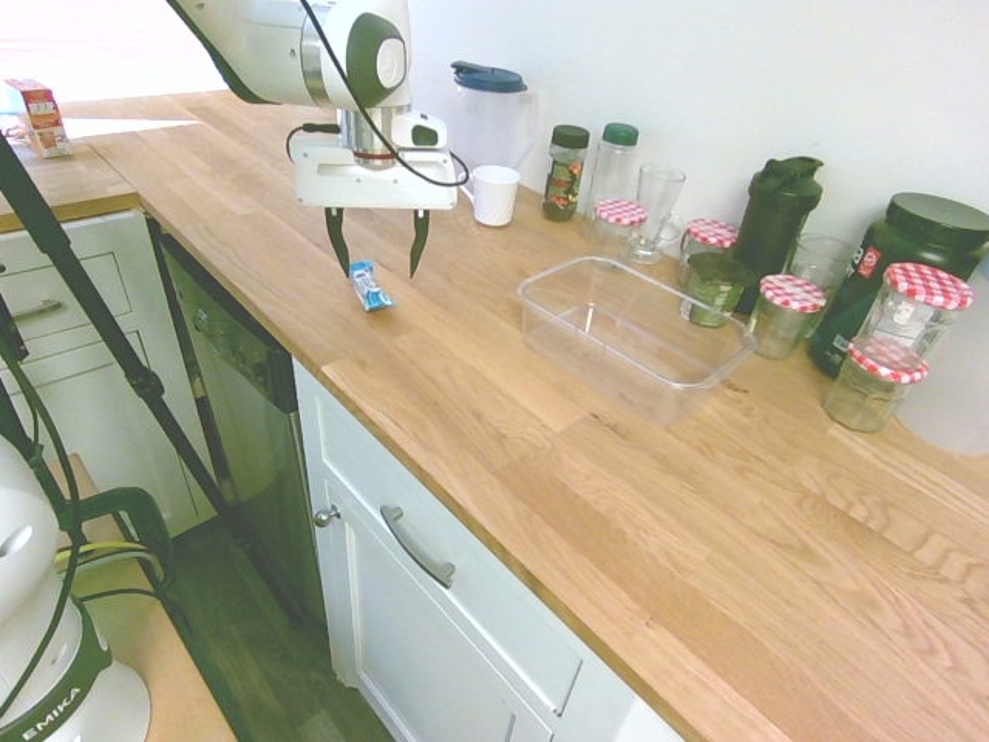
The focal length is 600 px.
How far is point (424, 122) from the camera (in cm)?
70.8
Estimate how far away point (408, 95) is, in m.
0.698
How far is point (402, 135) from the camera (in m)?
0.697
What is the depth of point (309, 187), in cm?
73.6
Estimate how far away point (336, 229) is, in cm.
77.5
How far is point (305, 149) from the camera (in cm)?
71.2
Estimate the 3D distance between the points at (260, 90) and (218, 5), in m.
0.087
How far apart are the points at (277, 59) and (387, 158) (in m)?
0.169
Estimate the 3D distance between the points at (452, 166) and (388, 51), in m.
0.162
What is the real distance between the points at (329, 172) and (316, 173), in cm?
1.6
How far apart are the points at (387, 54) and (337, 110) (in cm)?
12.4
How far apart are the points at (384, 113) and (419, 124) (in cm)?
4.3
